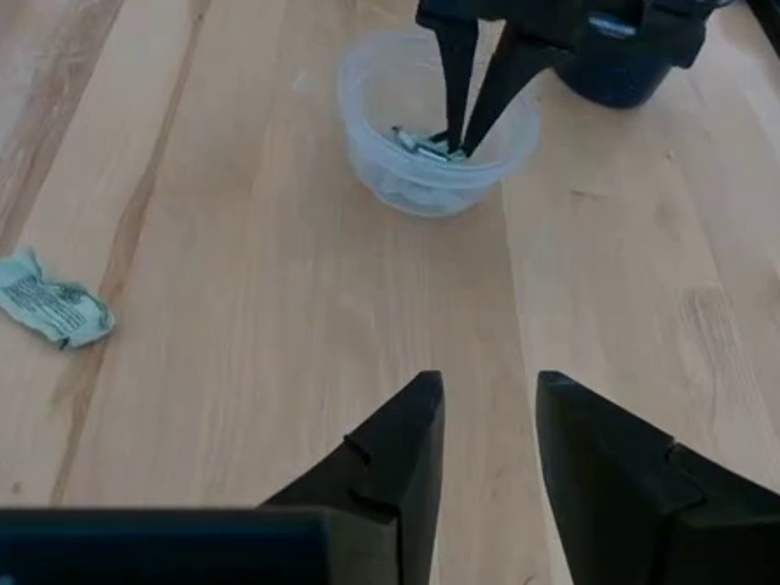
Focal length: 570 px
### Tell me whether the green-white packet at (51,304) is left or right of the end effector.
left

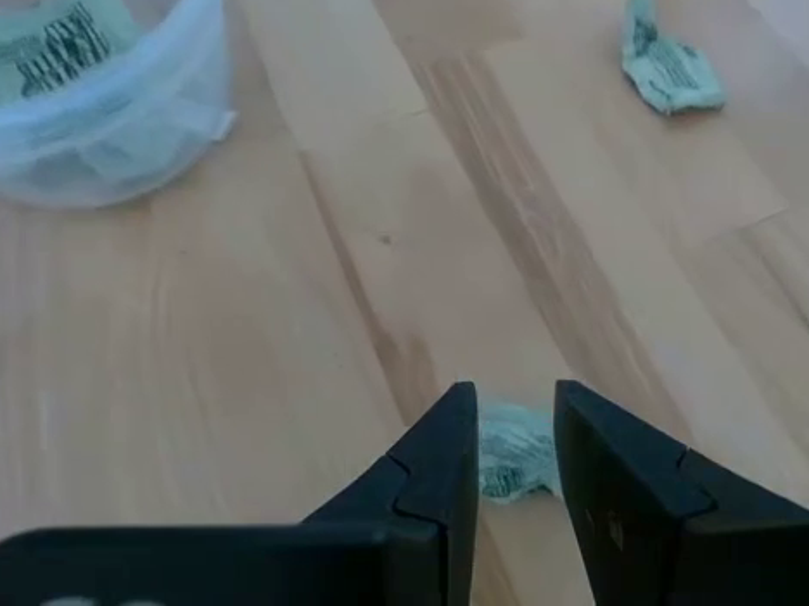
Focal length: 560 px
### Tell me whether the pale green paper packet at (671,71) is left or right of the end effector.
right

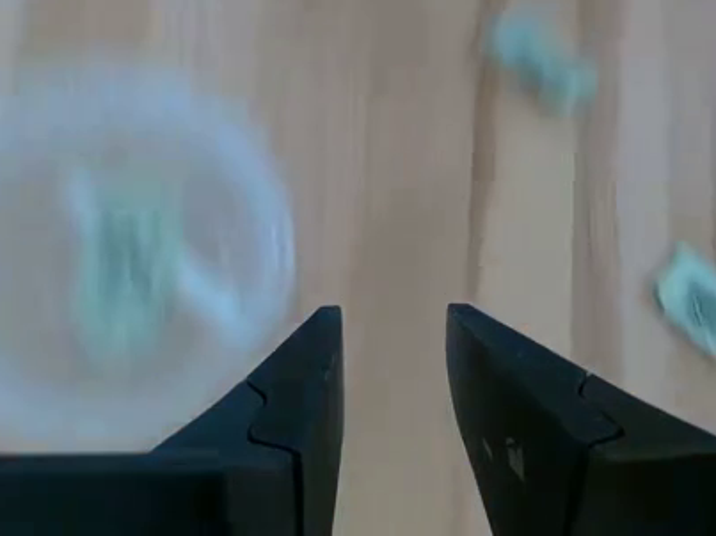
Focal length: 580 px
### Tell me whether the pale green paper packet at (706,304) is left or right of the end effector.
right

